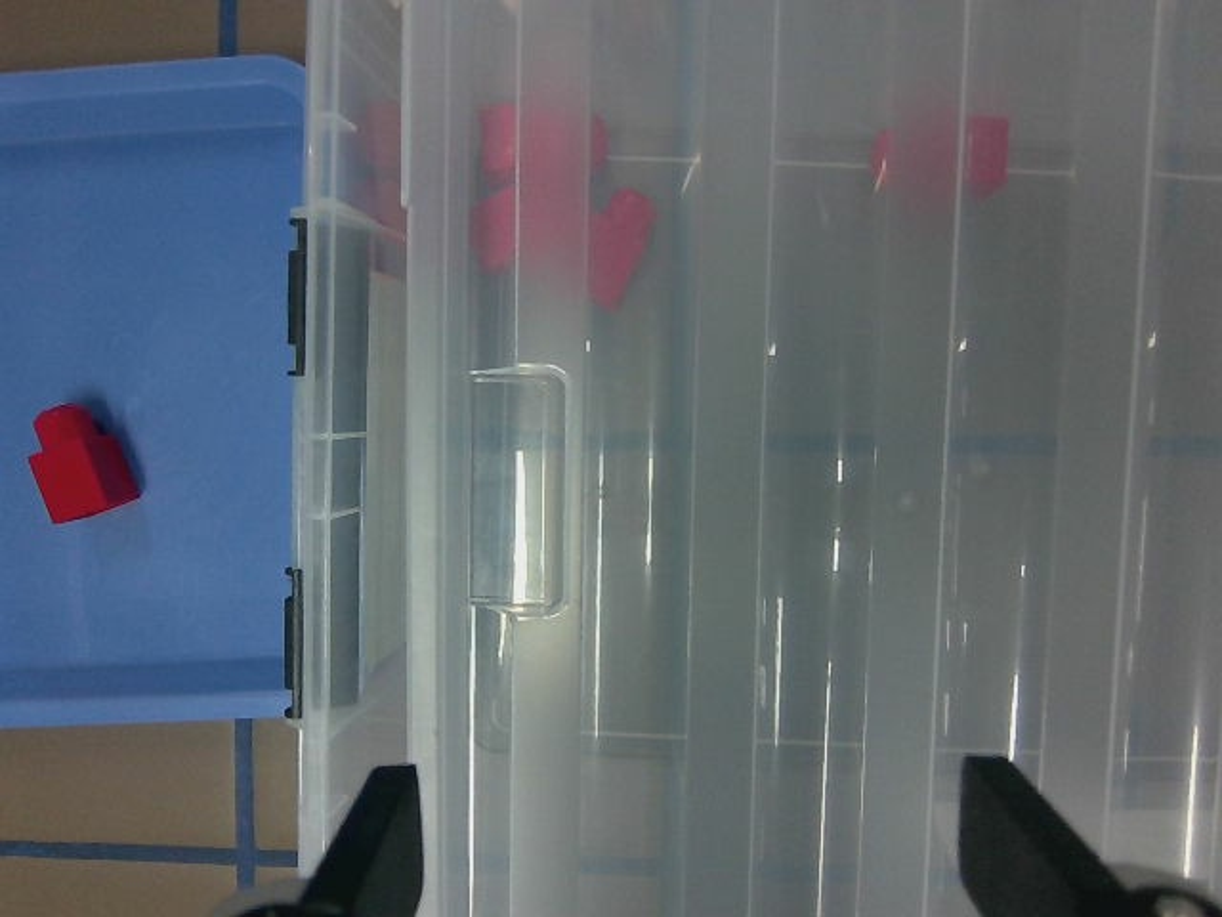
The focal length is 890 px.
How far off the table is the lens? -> Around 18.8 inches.
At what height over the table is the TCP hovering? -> Around 12.6 inches.
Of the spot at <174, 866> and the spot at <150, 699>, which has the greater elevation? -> The spot at <150, 699>.
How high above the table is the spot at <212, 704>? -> Around 1.1 inches.
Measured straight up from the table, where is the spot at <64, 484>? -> Around 1.2 inches.
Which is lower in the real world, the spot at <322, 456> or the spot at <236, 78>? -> The spot at <236, 78>.
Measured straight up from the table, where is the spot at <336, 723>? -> Around 6.4 inches.
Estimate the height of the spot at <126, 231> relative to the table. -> Around 0.0 inches.
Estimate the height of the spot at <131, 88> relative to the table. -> Around 1.1 inches.
